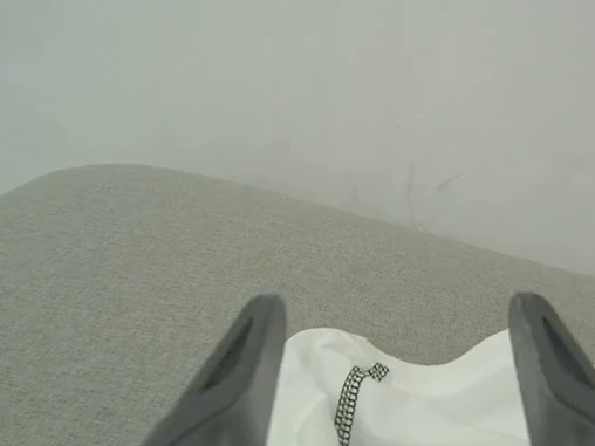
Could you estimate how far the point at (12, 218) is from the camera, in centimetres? 42.2 centimetres.
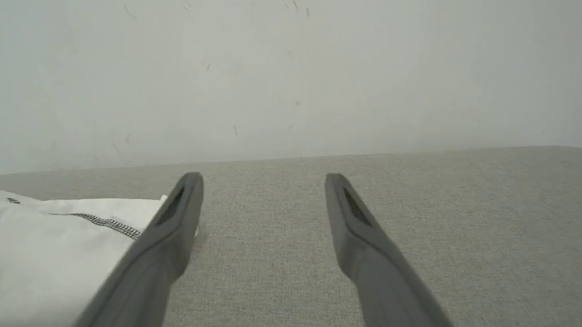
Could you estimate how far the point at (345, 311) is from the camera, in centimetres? 24.8 centimetres.
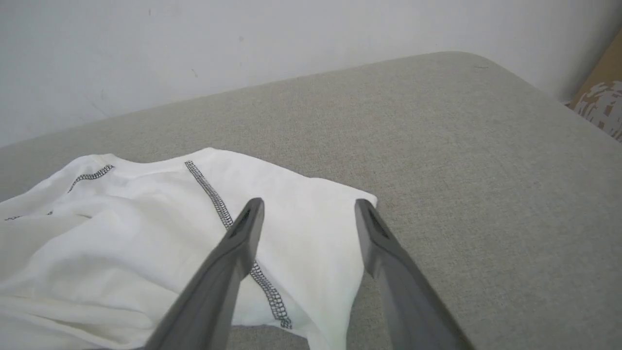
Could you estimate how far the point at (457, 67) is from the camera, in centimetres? 39.0 centimetres.
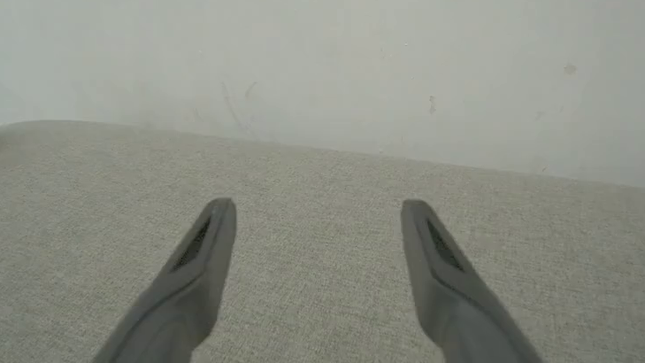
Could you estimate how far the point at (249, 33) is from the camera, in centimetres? 50.8 centimetres.
